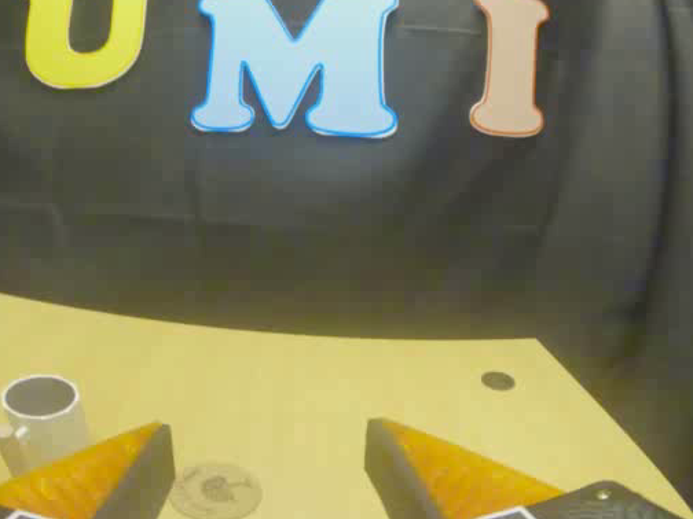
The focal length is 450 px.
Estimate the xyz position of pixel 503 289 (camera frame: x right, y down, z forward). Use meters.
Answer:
(0.303, 0.067, 0.808)

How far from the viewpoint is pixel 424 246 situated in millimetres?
774

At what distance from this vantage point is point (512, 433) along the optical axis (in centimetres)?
51.1

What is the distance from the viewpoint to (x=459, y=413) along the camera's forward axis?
0.554 m

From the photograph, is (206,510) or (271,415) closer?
(206,510)

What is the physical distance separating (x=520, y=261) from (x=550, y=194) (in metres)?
0.152

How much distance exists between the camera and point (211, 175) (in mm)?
720

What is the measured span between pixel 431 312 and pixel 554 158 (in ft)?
1.295

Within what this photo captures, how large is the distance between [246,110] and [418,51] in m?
0.317

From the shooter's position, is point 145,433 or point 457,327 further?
point 457,327

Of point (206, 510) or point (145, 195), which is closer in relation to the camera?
point (206, 510)

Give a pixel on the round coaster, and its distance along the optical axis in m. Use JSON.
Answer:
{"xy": [215, 492], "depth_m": 0.386}

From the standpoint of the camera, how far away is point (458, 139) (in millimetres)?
709

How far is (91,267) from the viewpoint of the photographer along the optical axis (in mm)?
753

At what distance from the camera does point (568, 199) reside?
72.7 cm

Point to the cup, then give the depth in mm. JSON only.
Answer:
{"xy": [43, 420], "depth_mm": 309}

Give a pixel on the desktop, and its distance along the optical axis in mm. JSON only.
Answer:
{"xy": [286, 378], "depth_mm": 609}

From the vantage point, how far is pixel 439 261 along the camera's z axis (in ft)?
2.572

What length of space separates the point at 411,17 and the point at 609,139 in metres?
0.434

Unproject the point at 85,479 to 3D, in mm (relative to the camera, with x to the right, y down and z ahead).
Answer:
(-68, 72, 92)
